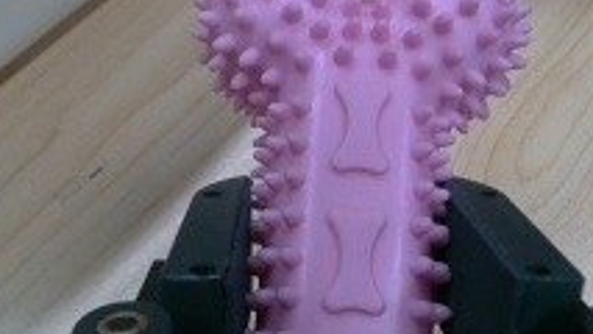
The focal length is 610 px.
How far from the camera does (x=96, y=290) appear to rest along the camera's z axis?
17.5cm

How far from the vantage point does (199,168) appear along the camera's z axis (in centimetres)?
19.3

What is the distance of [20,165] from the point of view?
191 millimetres

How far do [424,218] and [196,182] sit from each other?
0.11 m

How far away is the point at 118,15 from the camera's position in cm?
21.8

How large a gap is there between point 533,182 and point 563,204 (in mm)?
12

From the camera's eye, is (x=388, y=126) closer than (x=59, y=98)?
Yes

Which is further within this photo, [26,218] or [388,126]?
[26,218]

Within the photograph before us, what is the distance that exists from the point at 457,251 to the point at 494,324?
0.046ft

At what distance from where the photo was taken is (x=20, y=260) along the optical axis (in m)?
0.18

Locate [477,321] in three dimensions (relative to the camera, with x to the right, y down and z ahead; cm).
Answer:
(2.5, 2.1, 8.2)

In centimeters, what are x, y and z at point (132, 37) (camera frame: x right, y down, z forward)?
(-5.8, -4.6, 21.4)

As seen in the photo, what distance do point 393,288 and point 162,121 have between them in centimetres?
13.4

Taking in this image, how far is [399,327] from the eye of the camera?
0.08 meters

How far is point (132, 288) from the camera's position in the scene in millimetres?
176

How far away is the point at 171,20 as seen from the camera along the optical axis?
21.8 centimetres

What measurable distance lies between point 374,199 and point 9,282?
0.13 meters

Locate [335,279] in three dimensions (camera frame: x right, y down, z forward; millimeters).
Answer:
(5, 15, 82)

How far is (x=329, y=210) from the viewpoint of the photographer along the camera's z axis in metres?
0.09

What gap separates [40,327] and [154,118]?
0.07 metres

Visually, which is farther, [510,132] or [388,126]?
[510,132]
